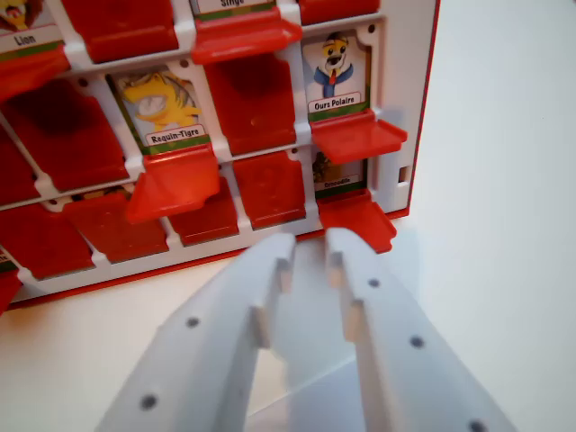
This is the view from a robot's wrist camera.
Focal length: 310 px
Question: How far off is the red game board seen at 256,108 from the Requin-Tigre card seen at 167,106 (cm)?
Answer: ~3.1 cm

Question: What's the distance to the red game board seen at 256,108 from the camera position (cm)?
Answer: ~11.0 cm

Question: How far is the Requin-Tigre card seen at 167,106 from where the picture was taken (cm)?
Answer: ~11.0 cm

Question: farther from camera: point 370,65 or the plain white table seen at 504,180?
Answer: the plain white table seen at 504,180

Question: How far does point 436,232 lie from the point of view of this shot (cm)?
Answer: ~16.4 cm

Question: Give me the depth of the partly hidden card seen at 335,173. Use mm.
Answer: ~143 mm

